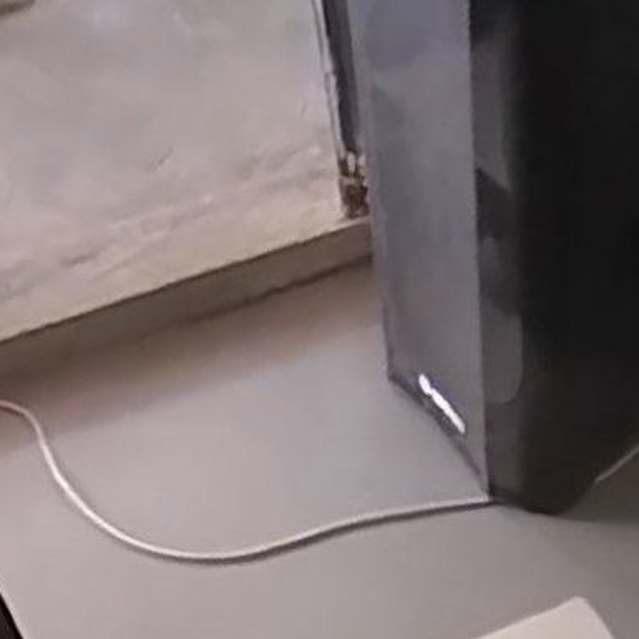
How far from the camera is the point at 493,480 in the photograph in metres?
1.510

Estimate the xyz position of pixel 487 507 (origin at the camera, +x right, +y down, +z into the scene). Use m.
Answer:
(0.211, 0.236, 1.474)

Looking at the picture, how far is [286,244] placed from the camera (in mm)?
1876

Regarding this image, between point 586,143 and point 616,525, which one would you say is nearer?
point 586,143

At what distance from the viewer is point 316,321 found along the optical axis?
71.50 inches

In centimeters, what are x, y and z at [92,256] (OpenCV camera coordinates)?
(-36.0, -9.8, 191.3)

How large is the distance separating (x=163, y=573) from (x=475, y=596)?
40.0 cm

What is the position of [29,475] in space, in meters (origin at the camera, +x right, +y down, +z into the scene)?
(-0.409, 0.220, 1.668)

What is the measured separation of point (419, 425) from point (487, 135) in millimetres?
496

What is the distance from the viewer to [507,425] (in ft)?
4.985

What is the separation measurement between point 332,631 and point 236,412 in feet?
1.350

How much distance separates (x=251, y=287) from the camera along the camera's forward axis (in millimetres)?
1850

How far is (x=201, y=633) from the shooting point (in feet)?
4.904

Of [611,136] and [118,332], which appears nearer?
[611,136]

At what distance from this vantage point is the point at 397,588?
4.772 feet

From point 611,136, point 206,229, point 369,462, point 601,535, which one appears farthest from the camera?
point 206,229

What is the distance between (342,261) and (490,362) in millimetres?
438

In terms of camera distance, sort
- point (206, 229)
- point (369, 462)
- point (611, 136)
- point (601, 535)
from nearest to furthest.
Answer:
1. point (611, 136)
2. point (601, 535)
3. point (369, 462)
4. point (206, 229)

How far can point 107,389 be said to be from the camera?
5.876 feet

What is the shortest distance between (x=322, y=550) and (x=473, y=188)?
0.486 meters

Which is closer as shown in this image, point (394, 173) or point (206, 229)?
point (394, 173)

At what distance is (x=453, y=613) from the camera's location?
1433mm

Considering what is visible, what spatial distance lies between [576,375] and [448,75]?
411mm
